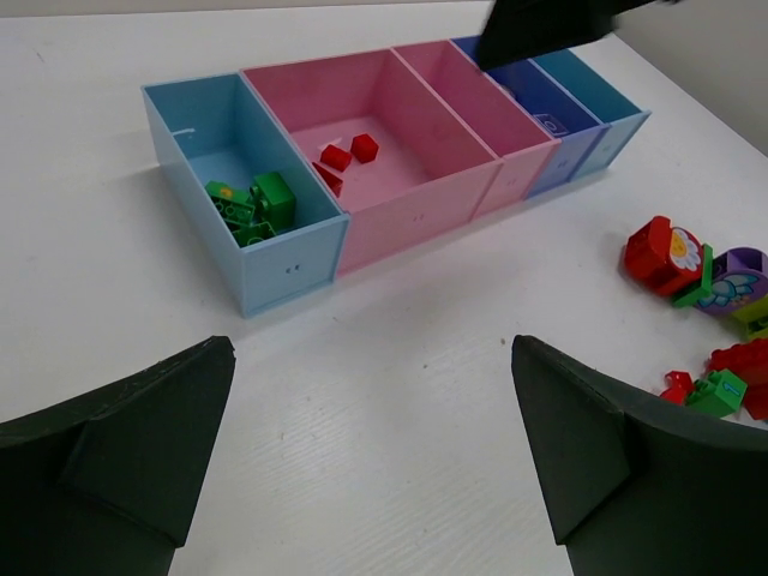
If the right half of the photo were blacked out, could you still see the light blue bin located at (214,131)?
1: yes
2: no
1
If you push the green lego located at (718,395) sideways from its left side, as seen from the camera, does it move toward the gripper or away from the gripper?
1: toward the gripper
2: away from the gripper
2
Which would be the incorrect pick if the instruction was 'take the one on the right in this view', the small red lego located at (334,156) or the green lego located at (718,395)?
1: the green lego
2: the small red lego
2
